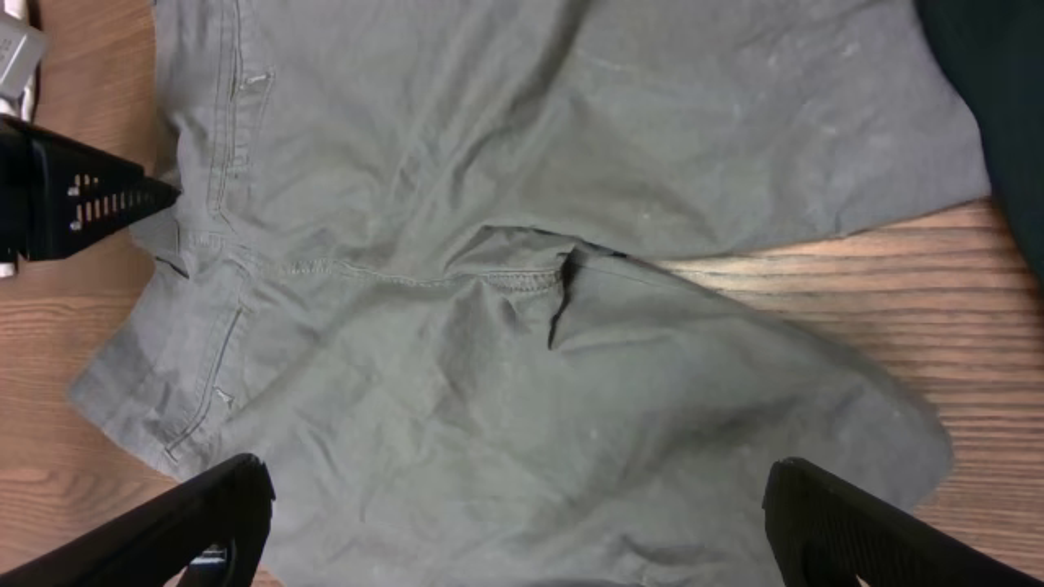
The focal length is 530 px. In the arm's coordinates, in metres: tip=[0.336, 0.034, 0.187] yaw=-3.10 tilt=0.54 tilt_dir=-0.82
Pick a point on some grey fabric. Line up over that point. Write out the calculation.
Grey fabric: pixel (519, 410)
Going straight down, the gripper lands at: (654, 350)
Error right in the picture ≈ -0.076 m
Error up in the picture ≈ -0.040 m
Picture right, in the arm's axes = (cos(yaw), sin(yaw)) = (cos(-3.10), sin(-3.10)) = (-0.999, -0.042)
Picture up, in the arm's axes = (-sin(yaw), cos(yaw)) = (0.042, -0.999)
Move = error right × picture right + error up × picture up = -0.076 × (-0.999, -0.042) + (-0.040) × (0.042, -0.999) = (0.074, 0.043) m
Target = tip + move = (0.336, 0.034) + (0.074, 0.043) = (0.410, 0.077) m
Distance to move = √(0.074² + 0.043²) = 0.086 m
Lined up before moving (within 0.02 m)? 0.086 ≥ 0.02, so no
